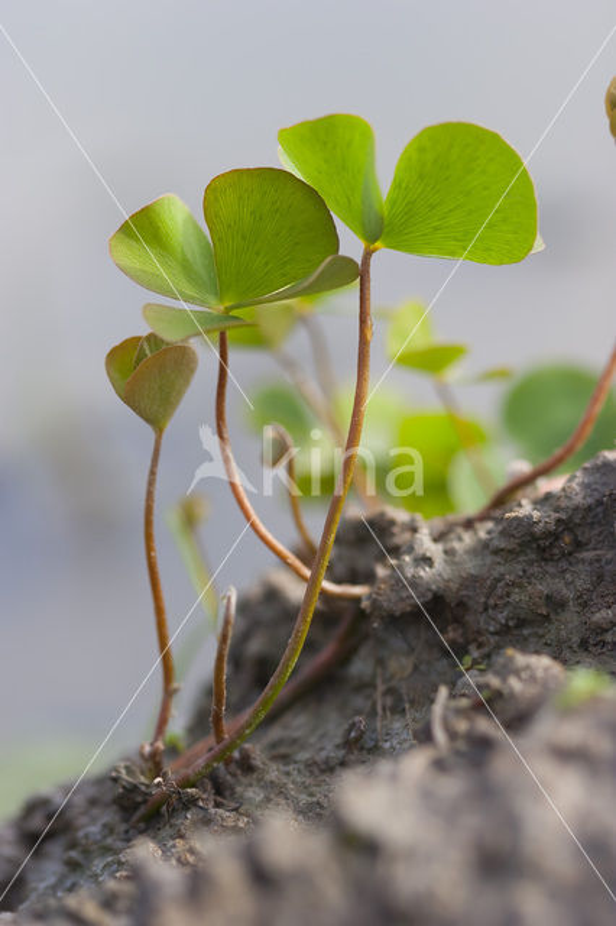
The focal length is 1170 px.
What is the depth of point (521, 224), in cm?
11.9
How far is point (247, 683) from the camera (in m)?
0.177
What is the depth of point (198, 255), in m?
0.130
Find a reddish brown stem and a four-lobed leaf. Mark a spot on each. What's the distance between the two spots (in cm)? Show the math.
Reddish brown stem: pixel (317, 565), depth ≈ 11.7 cm
Four-lobed leaf: pixel (424, 190), depth ≈ 12.1 cm
Offset across the image ≈ 4.0 cm
Depth offset = 12.1 - 11.7 = 0.4 cm
Distance = √(offset across the image² + depth offset²) = √(4.0² + 0.4²) = 4.0 cm
